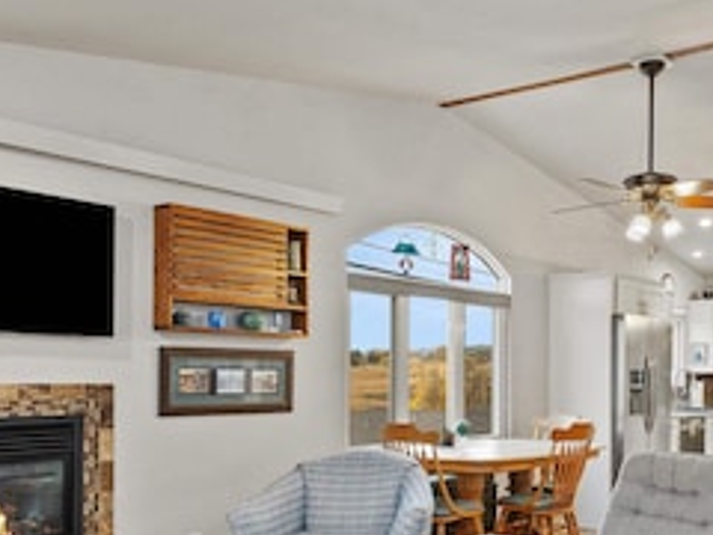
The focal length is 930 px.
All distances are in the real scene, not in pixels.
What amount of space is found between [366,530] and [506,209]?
3434mm

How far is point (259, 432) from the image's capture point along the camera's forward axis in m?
5.45

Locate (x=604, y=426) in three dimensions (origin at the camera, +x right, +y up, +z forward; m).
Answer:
(2.04, -1.30, 7.36)

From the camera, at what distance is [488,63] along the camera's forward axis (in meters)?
5.25

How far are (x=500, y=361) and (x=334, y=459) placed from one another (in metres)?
2.90

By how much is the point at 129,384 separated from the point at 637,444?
4.55 meters

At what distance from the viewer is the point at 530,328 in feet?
24.8

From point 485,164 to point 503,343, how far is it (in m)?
1.42

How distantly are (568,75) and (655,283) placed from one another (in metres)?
3.86

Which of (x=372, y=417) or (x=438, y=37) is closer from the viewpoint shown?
(x=438, y=37)

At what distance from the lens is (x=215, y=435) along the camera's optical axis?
524 cm

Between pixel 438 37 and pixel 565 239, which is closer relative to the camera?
pixel 438 37

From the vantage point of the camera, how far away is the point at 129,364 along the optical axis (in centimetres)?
494

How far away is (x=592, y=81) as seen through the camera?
5.56 meters

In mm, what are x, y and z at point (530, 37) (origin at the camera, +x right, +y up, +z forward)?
(890, 1145, 4737)

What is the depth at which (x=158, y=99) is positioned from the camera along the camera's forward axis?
17.0 feet

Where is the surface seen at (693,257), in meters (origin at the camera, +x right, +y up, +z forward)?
(3.59, 0.12, 9.55)

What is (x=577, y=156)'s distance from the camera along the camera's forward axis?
7115 mm

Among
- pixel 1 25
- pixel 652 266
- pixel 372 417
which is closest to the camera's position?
pixel 1 25

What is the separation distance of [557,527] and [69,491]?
126 inches

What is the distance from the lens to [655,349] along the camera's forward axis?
7980 mm

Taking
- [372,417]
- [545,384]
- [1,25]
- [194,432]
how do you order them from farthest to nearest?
[545,384], [372,417], [194,432], [1,25]

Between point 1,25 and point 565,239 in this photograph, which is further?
point 565,239
